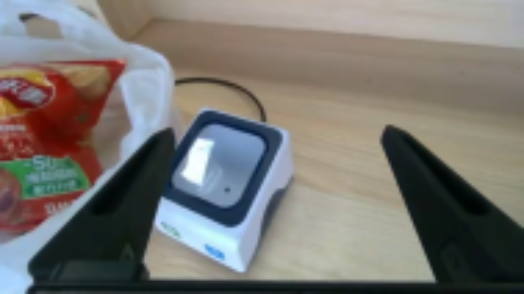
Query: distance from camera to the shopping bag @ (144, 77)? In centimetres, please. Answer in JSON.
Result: {"value_cm": 24.3}
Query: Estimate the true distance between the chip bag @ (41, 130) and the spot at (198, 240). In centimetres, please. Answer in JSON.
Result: {"value_cm": 17.5}
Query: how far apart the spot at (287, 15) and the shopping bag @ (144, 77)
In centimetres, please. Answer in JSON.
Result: {"value_cm": 24.7}
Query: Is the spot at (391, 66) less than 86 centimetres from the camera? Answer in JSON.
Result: {"value": true}
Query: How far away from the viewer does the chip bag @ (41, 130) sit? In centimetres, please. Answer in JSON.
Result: {"value_cm": 23.5}
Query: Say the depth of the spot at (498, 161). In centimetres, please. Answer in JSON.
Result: {"value_cm": 26.8}
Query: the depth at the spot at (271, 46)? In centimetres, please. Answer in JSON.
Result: {"value_cm": 42.2}
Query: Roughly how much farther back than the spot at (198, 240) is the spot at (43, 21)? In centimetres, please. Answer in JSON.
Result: {"value_cm": 11.4}
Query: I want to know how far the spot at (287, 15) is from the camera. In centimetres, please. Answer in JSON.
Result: {"value_cm": 39.3}
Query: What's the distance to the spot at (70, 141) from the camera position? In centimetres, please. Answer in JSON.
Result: {"value_cm": 27.5}
